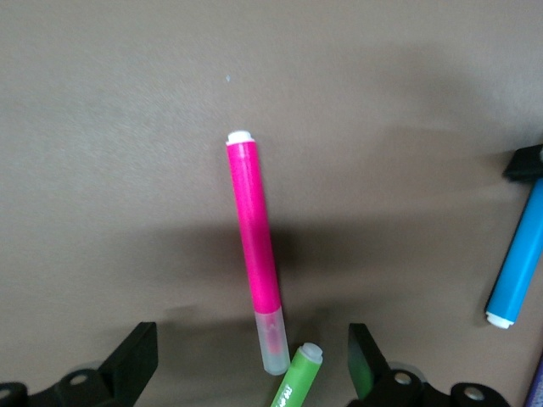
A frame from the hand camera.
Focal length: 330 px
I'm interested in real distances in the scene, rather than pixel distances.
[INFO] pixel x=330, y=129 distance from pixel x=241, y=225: 70 mm.
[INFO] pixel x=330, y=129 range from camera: 177 mm.
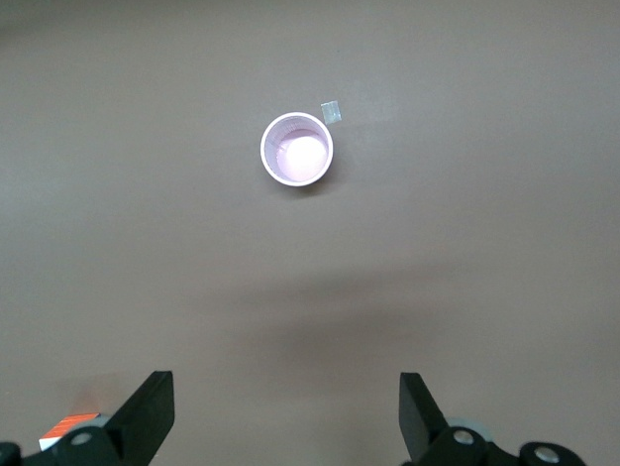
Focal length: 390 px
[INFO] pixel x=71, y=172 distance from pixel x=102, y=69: 159 mm.
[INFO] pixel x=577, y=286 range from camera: 561 mm.
